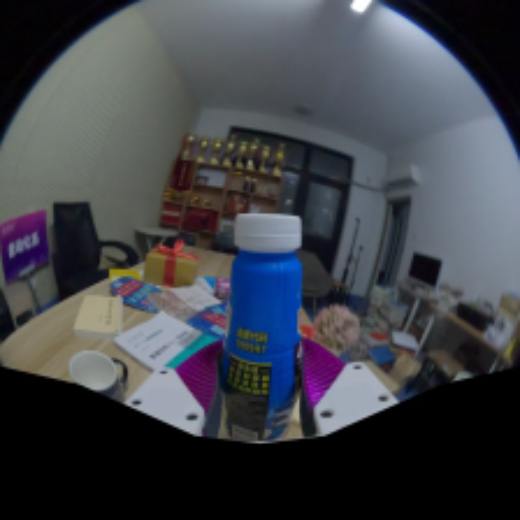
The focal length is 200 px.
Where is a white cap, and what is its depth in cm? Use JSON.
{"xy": [268, 233], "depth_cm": 8.5}
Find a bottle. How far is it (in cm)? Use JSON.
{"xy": [263, 326], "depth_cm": 8.6}
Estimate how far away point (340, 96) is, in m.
1.939
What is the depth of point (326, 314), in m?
0.444
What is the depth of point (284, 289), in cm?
8.6
